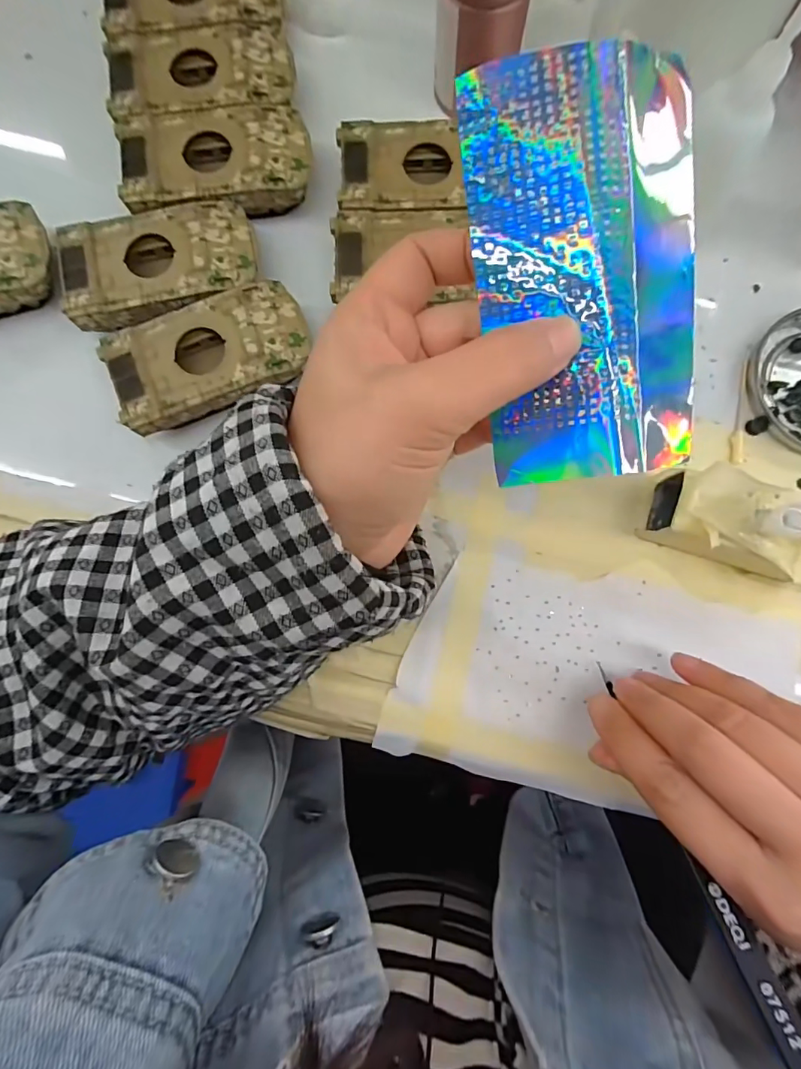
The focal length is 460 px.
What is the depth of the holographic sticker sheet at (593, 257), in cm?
14.5
